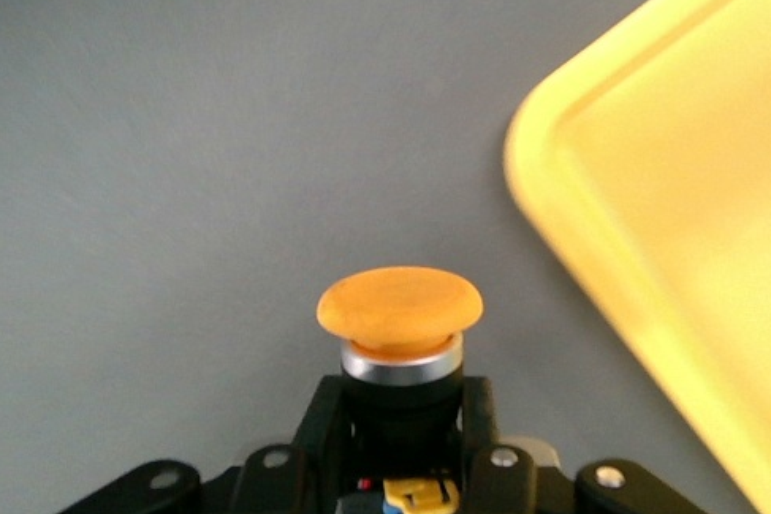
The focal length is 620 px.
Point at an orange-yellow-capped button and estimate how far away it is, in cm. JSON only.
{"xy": [398, 312], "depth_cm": 14.3}
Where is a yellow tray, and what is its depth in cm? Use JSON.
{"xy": [724, 166], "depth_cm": 25.7}
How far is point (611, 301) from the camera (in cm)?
24.4
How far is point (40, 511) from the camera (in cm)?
32.4
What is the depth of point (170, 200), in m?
0.274
